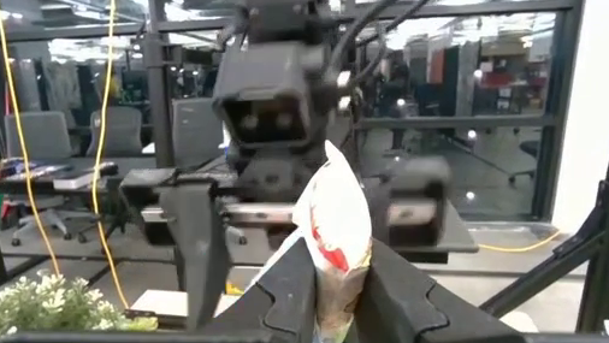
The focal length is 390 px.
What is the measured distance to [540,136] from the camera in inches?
146.75

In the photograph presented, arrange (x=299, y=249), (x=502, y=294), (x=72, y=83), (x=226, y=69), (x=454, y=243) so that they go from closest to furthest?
(x=299, y=249) < (x=226, y=69) < (x=502, y=294) < (x=454, y=243) < (x=72, y=83)

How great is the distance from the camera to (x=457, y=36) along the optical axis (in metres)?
3.613

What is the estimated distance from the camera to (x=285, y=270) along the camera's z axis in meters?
0.081

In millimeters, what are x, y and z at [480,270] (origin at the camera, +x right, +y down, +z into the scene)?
(1347, 758, 3011)

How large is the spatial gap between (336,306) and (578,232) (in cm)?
55.5

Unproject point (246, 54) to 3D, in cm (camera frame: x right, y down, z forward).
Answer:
(-2.9, -5.8, 19.5)

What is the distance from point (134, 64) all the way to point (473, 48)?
3.028 meters

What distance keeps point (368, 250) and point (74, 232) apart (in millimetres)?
3938

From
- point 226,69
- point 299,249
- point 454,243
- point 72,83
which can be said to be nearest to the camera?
point 299,249

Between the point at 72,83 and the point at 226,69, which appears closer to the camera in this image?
the point at 226,69

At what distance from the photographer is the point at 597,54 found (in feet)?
11.213

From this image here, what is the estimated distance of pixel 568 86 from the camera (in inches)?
141.49

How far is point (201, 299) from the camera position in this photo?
0.168 meters

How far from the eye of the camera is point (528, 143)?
12.289 ft

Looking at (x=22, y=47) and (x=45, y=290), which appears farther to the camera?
(x=22, y=47)

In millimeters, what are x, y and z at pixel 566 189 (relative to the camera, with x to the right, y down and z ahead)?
(2390, 168, 3647)

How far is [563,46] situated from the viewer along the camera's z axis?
3553mm

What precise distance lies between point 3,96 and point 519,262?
4547 millimetres

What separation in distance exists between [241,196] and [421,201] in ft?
0.320

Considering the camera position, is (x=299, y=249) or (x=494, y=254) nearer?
(x=299, y=249)

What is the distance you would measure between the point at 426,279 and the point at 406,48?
12.764 ft

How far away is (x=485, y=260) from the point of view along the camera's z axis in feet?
10.337
